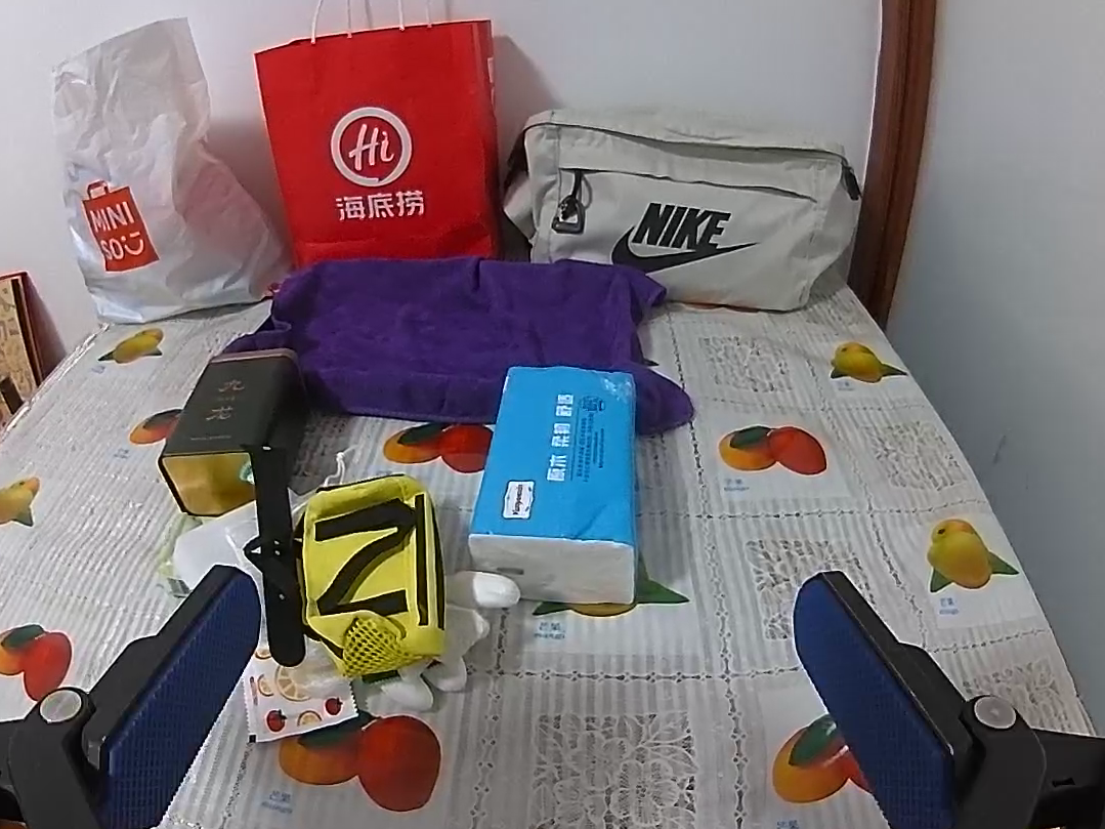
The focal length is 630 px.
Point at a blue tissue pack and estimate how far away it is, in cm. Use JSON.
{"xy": [561, 464], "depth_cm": 35.6}
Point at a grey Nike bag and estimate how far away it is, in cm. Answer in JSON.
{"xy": [679, 218], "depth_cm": 58.5}
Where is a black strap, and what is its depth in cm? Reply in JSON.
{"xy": [273, 567], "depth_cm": 30.1}
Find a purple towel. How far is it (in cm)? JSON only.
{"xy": [463, 341], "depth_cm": 57.1}
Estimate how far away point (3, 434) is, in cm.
47.8
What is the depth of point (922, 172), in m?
0.644
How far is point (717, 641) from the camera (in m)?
0.318
